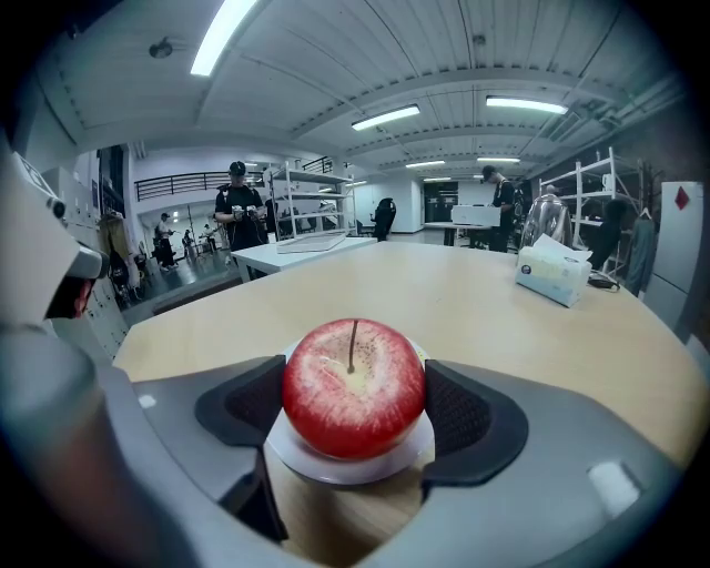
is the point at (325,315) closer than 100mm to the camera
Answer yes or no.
No.
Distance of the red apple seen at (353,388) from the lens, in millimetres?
The depth is 63mm.
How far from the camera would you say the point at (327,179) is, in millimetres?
It's roughly 3326mm from the lens.
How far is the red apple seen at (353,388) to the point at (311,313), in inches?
That's roughly 7.9in.
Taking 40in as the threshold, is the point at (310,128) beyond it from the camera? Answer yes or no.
Yes.
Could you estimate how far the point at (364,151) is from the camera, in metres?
Somewhere near 3.722m.
